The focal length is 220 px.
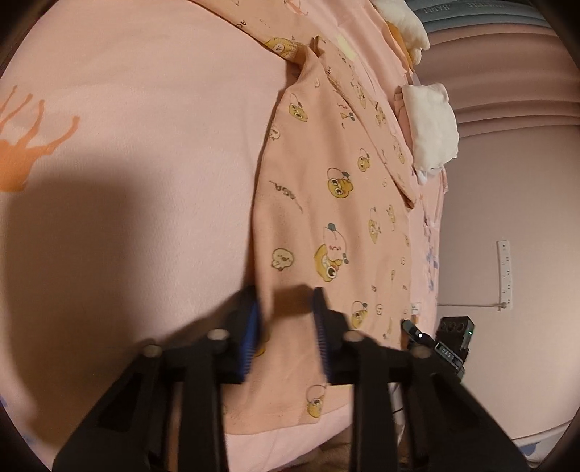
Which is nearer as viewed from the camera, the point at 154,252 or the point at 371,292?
the point at 154,252

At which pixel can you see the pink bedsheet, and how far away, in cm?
(145, 145), 8.0 cm

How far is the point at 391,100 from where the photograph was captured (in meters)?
0.470

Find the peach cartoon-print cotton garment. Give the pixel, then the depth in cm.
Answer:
[337,218], 18.2 cm

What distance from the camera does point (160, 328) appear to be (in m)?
0.079

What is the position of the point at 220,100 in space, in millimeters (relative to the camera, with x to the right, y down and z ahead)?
(-43, -85, 112)

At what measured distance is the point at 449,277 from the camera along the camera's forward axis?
3.360ft

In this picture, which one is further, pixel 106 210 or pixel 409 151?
pixel 409 151

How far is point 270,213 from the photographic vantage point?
0.414ft

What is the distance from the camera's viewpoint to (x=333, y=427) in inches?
6.53

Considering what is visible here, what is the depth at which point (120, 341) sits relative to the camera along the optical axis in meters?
0.064

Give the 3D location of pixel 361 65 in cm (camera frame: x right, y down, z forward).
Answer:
(14.4, -35.2, 32.9)

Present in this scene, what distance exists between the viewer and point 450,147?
519mm

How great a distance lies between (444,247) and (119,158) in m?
1.429

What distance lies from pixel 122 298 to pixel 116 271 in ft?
0.036

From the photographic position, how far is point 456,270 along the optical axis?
3.304ft

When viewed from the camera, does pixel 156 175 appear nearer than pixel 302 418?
Yes

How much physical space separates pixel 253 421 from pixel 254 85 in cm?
22.4

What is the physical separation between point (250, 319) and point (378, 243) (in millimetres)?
204
